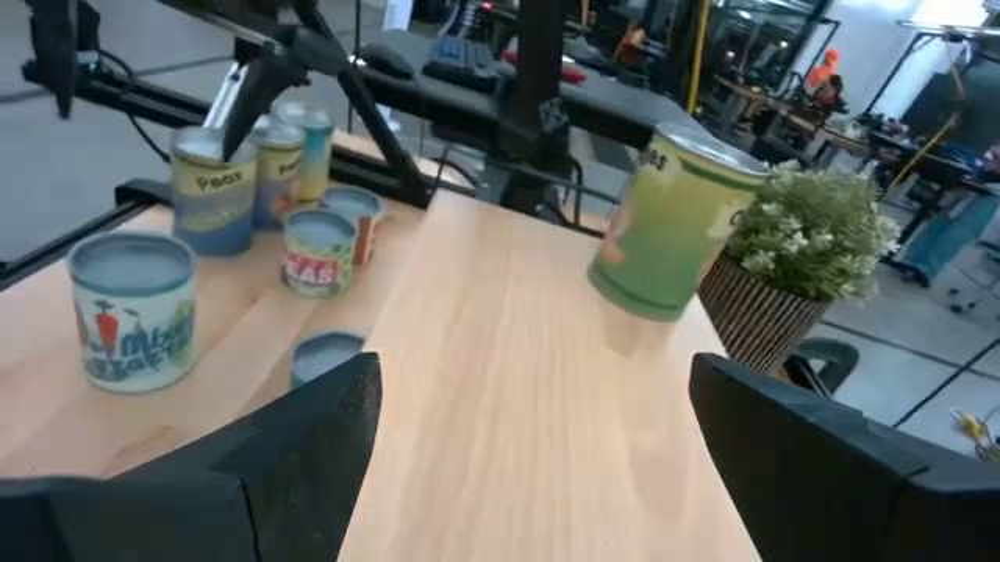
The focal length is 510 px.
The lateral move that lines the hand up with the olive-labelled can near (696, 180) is 0.098 m to the right.
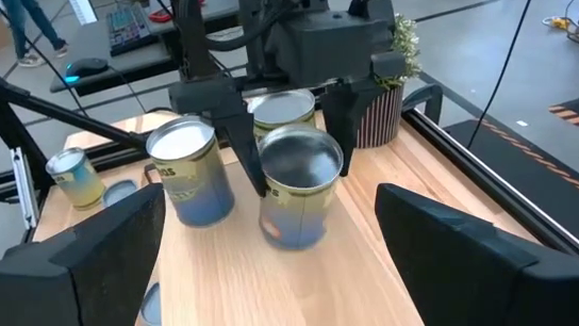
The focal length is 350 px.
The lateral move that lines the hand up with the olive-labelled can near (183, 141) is 0.068 m to the left.
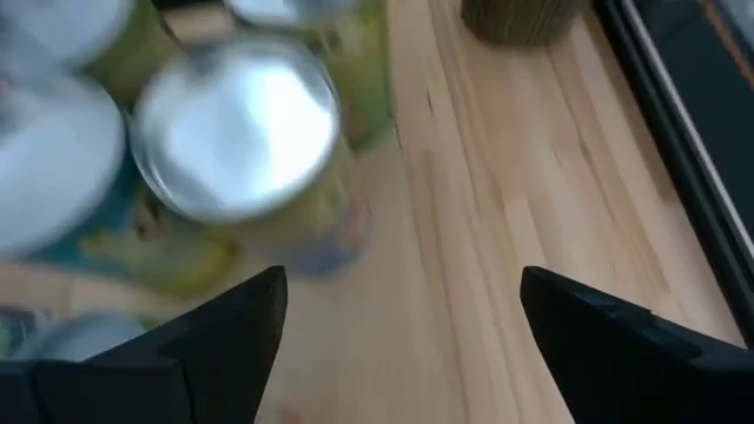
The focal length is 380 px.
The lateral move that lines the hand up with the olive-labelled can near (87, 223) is 0.103 m to the left.
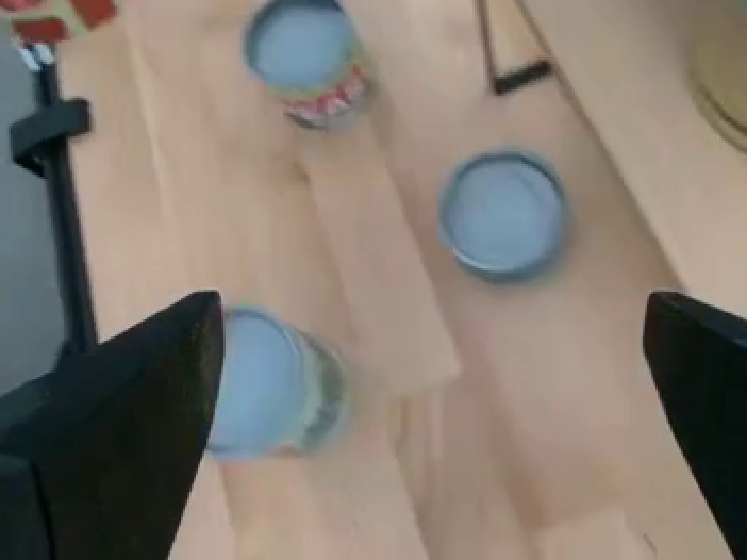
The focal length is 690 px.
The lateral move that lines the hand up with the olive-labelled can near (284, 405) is 0.051 m to the left.
